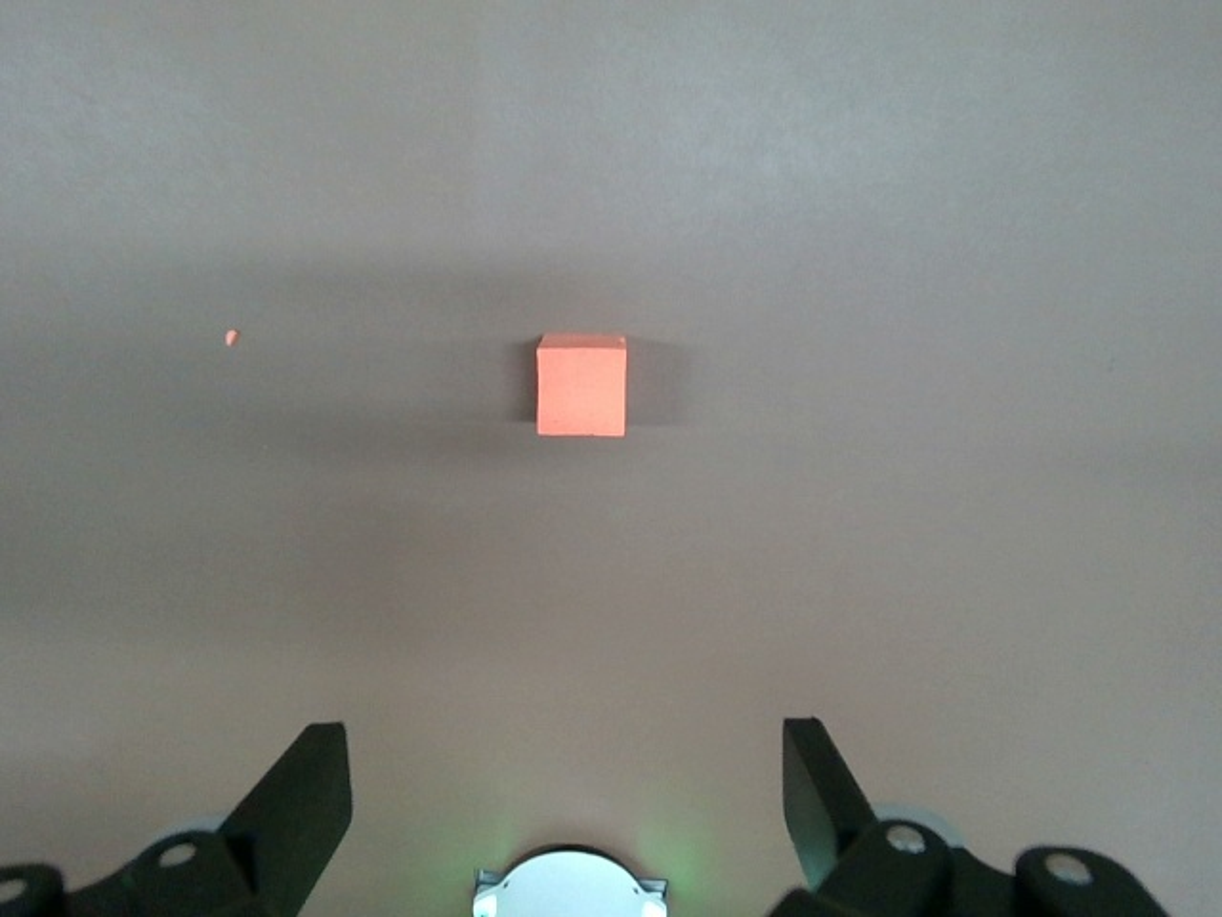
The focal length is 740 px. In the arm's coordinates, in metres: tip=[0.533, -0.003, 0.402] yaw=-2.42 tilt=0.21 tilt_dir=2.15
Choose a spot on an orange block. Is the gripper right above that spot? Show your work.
Orange block: pixel (583, 367)
Where the gripper would land: (608, 386)
Offset right in the image ≈ -0.016 m
Offset up in the image ≈ 0.012 m
Image right, in the arm's axes = (cos(yaw), sin(yaw)) = (cos(-2.42), sin(-2.42)) = (-0.751, -0.661)
Image up, in the arm's axes = (-sin(yaw), cos(yaw)) = (0.661, -0.751)
Move = offset right * image right + offset up * image up = -0.016 * (-0.751, -0.661) + 0.012 * (0.661, -0.751) = (0.020, 0.002) m
Goal = tip + move = (0.533, -0.003) + (0.020, 0.002) = (0.553, -0.001) m
Distance to move = sqrt(0.020^2 + 0.002^2) = 0.02010 m
Lined up (within 0.02 m)? 0.02010 >= 0.02, so no
